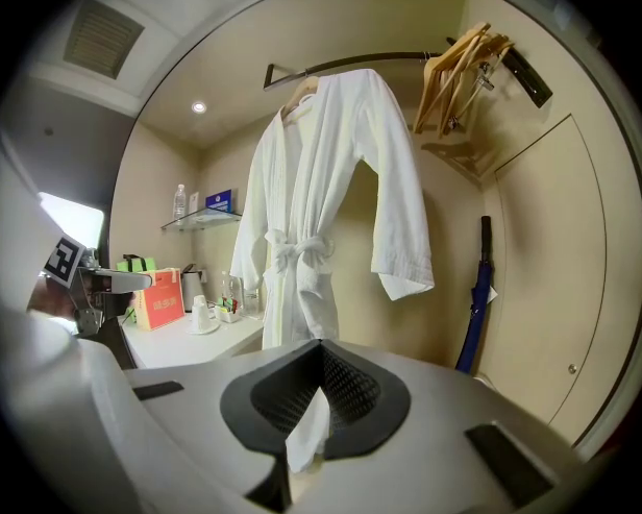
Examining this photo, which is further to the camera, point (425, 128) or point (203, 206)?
point (203, 206)

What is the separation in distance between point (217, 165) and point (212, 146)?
0.234 metres

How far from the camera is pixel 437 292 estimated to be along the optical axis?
51.8cm

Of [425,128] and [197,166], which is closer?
[425,128]

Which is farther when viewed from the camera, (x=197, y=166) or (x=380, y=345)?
(x=197, y=166)

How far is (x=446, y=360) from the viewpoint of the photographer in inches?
19.52

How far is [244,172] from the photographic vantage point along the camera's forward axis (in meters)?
0.795

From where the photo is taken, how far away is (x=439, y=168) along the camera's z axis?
1.624 feet

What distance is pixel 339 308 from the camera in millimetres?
642

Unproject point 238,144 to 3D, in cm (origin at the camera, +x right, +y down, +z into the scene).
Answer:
(-53.5, -72.4, 81.9)

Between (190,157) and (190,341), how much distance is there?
48.17 inches

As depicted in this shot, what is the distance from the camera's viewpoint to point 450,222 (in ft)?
1.626

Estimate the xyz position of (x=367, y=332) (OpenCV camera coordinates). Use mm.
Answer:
(192, 313, 606)

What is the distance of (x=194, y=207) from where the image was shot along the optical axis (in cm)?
81.6

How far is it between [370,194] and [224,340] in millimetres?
773

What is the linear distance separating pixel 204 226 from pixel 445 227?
50.01 inches

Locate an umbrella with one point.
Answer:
(477, 299)

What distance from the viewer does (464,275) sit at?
0.482m
